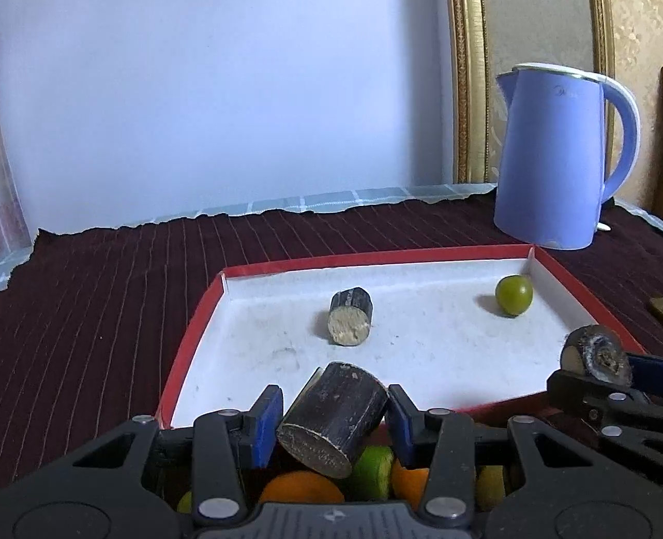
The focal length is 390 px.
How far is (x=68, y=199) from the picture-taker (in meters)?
0.886

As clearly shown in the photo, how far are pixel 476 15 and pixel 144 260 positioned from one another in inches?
29.37

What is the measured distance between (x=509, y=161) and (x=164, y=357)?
0.455m

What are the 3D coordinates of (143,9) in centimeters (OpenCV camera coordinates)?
(-44.1, -63.0, 68.5)

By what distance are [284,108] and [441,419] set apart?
33.03 inches

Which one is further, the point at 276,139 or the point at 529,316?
the point at 276,139

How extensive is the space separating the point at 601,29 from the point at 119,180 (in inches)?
48.36

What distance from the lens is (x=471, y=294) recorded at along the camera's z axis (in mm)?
342

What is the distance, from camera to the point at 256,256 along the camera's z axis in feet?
1.480

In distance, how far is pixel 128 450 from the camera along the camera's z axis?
0.078 m

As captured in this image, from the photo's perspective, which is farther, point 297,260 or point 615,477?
point 297,260

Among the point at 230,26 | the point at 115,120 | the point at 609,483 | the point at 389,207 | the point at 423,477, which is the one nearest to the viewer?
the point at 609,483

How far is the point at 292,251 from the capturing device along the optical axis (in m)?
0.457

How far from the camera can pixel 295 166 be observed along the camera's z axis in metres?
0.881

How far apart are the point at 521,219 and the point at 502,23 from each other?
0.499m

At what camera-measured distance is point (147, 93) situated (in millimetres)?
784

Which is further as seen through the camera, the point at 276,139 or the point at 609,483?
the point at 276,139

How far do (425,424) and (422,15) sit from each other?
2.901ft

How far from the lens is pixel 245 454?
0.095m

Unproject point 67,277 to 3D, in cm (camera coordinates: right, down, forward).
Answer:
(-36.8, 0.3, 45.0)

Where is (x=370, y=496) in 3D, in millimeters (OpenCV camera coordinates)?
(19, 109, 163)

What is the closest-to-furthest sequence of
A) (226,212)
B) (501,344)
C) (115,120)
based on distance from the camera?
1. (501,344)
2. (226,212)
3. (115,120)

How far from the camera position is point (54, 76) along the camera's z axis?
73.0cm
